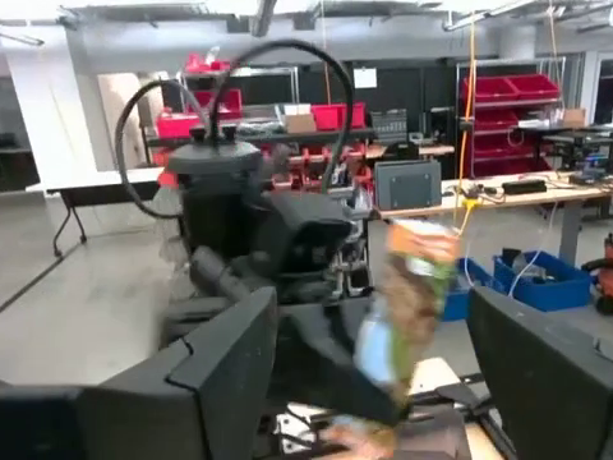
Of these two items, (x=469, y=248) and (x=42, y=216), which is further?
(x=42, y=216)

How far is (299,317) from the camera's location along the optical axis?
23.0cm

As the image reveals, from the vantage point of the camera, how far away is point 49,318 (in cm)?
295.6

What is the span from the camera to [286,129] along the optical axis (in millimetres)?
2111

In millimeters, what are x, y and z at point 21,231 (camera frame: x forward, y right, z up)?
(5057, -3335, -23)

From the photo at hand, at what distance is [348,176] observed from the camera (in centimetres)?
217.0

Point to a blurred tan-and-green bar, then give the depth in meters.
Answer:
(406,307), 0.181 meters

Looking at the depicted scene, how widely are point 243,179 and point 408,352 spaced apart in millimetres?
161

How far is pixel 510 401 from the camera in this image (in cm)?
8.3

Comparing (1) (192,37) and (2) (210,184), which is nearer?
(2) (210,184)

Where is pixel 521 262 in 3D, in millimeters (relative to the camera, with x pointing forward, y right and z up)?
(2795, 1504, -228)

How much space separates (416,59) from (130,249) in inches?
151.86

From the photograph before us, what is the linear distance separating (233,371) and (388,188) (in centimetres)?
222.4

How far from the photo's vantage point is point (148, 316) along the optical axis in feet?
9.37

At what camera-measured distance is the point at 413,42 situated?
4.96 m

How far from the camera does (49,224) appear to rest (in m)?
5.21

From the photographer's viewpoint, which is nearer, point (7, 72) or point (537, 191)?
point (537, 191)

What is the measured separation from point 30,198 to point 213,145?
258.58 inches
